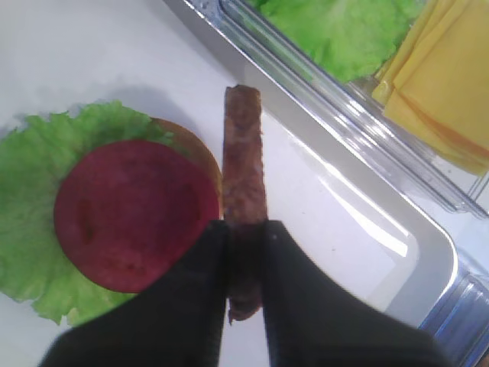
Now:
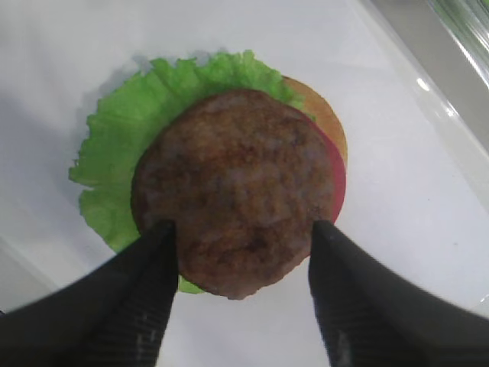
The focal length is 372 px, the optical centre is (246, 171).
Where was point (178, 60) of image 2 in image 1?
[51, 114]
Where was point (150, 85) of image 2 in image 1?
[28, 139]
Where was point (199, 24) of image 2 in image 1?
[74, 80]
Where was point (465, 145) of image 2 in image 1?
[327, 157]
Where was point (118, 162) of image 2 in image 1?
[4, 212]
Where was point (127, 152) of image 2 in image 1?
[12, 202]
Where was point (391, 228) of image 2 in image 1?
hidden
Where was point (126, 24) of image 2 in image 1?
[5, 88]
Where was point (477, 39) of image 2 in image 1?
[303, 72]
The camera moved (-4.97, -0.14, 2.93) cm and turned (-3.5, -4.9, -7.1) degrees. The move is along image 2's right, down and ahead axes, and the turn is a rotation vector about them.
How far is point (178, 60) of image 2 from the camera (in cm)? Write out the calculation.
In image 1: (51, 114)
Lens distortion: small
Without the rotation = (51, 114) rotated by (3.5, 4.9, 7.1) degrees = (97, 72)
Shift in x = 97 - 178 = -81 px
Pixels from centre = 97 - 246 = -149 px
Depth = (focal length · move right - pixels from centre · move ahead) / shift = (372 · (-4.97) - (-149) · 2.93) / (-81) = (-1848.84 - (-436.57)) / (-81) = -1412.27 / (-81) = 17.4 cm
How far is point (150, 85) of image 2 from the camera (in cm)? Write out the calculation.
In image 1: (28, 139)
Lens distortion: small
Without the rotation = (28, 139) rotated by (3.5, 4.9, 7.1) degrees = (74, 94)
Shift in x = 74 - 150 = -76 px
Pixels from centre = 74 - 246 = -172 px
Depth = (focal length · move right - pixels from centre · move ahead) / shift = (372 · (-4.97) - (-172) · 2.93) / (-76) = (-1848.84 - (-503.96)) / (-76) = -1344.88 / (-76) = 17.7 cm
